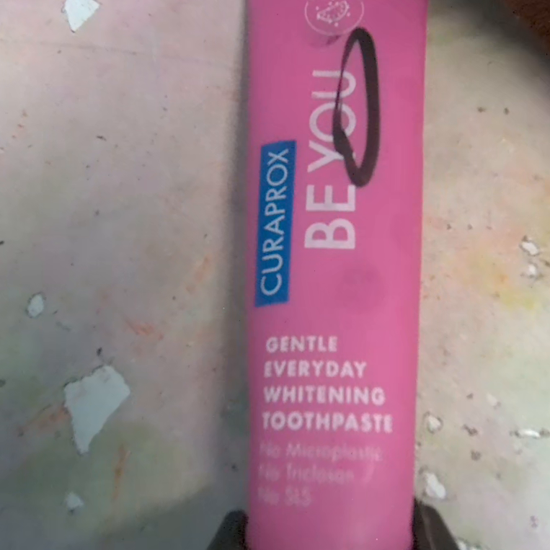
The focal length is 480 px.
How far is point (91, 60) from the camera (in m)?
0.12
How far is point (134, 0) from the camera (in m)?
0.13
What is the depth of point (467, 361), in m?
0.10
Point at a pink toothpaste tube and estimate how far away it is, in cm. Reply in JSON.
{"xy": [336, 0], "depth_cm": 10.8}
